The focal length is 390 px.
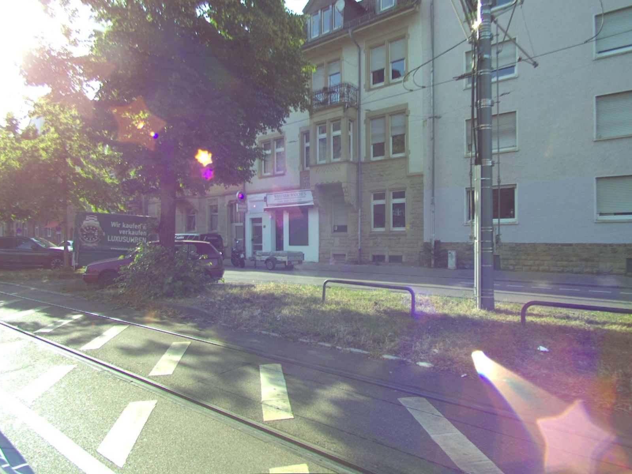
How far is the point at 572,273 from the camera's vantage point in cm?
1486

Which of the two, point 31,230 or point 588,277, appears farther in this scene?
point 31,230

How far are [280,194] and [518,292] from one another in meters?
15.4

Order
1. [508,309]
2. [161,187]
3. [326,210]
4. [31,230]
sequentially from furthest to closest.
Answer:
[31,230] > [326,210] > [161,187] > [508,309]

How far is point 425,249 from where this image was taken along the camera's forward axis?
18.2 meters

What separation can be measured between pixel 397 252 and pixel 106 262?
12.8 metres

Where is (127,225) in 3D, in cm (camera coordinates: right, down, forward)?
(-651, -40, 1335)

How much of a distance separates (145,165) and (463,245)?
43.7 ft

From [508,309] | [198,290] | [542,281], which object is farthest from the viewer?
[542,281]

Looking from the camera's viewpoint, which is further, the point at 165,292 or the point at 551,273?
the point at 551,273

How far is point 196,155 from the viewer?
30.3 ft

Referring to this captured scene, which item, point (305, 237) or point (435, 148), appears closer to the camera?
point (435, 148)

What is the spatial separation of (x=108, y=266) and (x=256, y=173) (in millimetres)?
4758

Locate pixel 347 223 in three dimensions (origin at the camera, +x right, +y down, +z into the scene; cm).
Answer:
(167, -71, 2106)

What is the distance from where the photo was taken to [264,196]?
24.4 meters

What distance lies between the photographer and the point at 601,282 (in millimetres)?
12795

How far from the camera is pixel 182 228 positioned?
2945 centimetres

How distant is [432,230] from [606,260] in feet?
20.6

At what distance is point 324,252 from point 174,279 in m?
13.4

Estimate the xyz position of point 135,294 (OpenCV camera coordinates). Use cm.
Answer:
(-405, 124, 869)

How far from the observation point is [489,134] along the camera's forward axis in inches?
304

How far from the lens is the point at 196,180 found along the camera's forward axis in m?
9.23

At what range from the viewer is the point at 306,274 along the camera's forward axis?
16618mm
